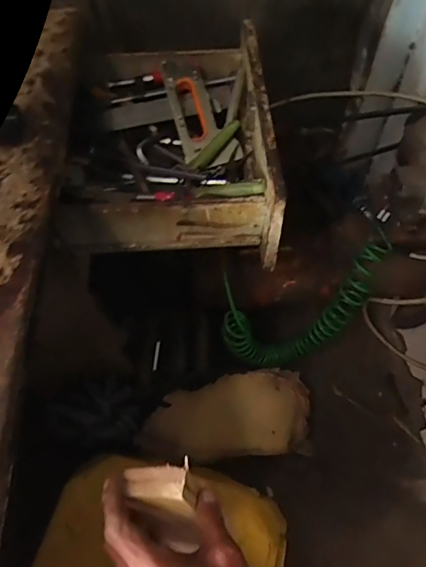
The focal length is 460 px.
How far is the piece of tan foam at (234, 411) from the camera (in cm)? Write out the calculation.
Endpoints: (143, 426), (309, 407)
Actual size: about 34.0 cm
Apparent size = sqrt((309 - 143)^2 + (426 - 407)^2) = 167 px
Distance = focal length * actual size / apparent size = 460 * 34.0 / 167 = 93.7 cm
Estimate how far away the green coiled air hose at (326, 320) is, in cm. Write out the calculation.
Endpoints: (223, 279), (390, 249)
Actual size: about 37.6 cm
Apparent size = sqrt((390 - 223)^2 + (279 - 249)^2) = 170 px
Distance = focal length * actual size / apparent size = 460 * 37.6 / 170 = 101.7 cm
